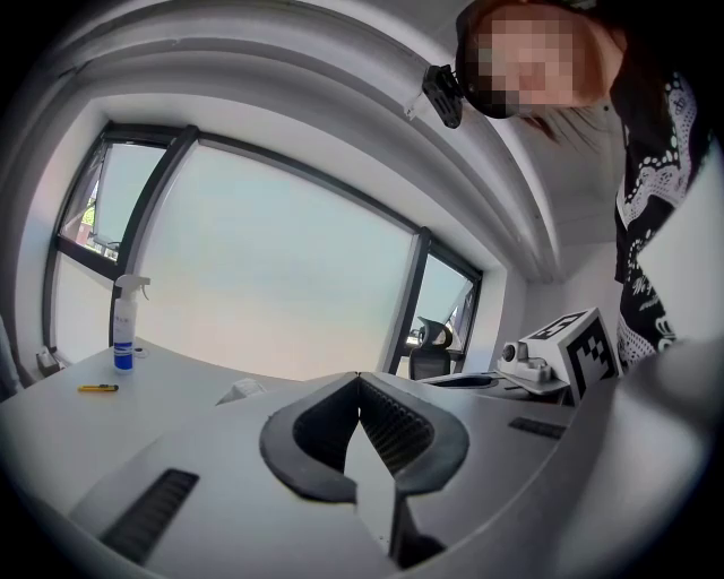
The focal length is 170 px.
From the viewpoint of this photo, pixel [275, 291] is 831 mm away.
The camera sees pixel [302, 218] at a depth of 873 mm.
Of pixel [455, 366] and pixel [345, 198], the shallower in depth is pixel [345, 198].
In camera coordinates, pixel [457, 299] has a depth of 1518 mm.
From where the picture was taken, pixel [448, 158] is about 727 mm away.
